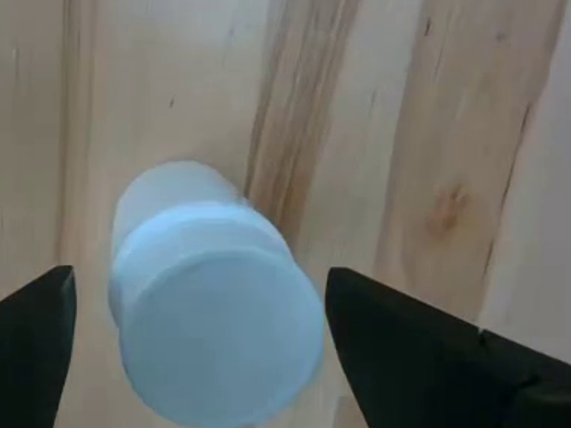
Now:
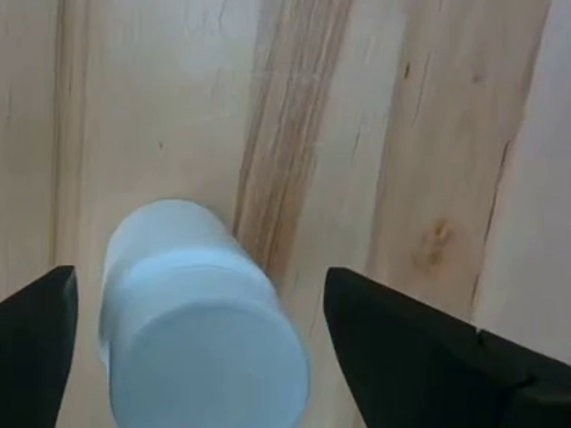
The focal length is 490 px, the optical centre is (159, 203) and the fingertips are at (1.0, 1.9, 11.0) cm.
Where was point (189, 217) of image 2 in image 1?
[200, 177]
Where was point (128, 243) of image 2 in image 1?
[136, 208]
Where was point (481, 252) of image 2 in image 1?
[497, 219]
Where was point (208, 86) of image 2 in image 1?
[220, 45]
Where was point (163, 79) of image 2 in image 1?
[174, 37]
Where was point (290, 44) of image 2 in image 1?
[306, 0]
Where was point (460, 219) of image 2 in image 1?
[476, 184]
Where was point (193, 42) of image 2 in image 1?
[205, 1]
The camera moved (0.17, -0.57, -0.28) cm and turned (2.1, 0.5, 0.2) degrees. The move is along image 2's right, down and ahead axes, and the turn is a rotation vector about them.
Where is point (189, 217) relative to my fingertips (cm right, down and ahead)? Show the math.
Same point in image 1: (200, 177)
Lens distortion: small
Without the rotation = (200, 177) rotated by (-2.1, -0.5, -0.2) degrees = (196, 195)
Disparity in y = 195 − 217 = -22 px
Pixels from centre = 195 − 203 = -8 px
Depth = (focal length × move down − pixels from centre × move ahead) / disparity = (490 × (-0.57) − (-8) × (-0.28)) / (-22) = (-279.3 − 2.24) / (-22) = -281.54 / (-22) = 12.8 cm
Right of the camera = (x − centre x) × depth / focal length = (189 − 159) × 12.8 / 490 = 0.8 cm
Down from the camera = (y − centre y) × depth / focal length = (217 − 203) × 12.8 / 490 = 0.4 cm
From the fingertips = (right, down, depth) − fingertips = (0.8, 0.4, 12.8) − (1.0, 1.9, 11.0) = (-0.2, -1.5, 1.8) cm
Would the fingertips close on that exact spot? no
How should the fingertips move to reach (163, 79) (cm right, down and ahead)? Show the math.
Same point in image 1: (174, 37)
Lens distortion: small
Without the rotation = (174, 37) rotated by (-2.1, -0.5, -0.2) degrees = (169, 57)
Disparity in y = 57 − 79 = -22 px
Pixels from centre = 57 − 203 = -146 px
Depth = (focal length × move down − pixels from centre × move ahead) / disparity = (490 × (-0.57) − (-146) × (-0.28)) / (-22) = (-279.3 − 40.88) / (-22) = -320.18 / (-22) = 14.6 cm
Right of the camera = (x − centre x) × depth / focal length = (163 − 159) × 14.6 / 490 = 0.1 cm
Down from the camera = (y − centre y) × depth / focal length = (79 − 203) × 14.6 / 490 = -3.7 cm
From the fingertips = (right, down, depth) − fingertips = (0.1, -3.7, 14.6) − (1.0, 1.9, 11.0) = (-0.9, -5.6, 3.6) cm
Would the fingertips close on that exact spot? no
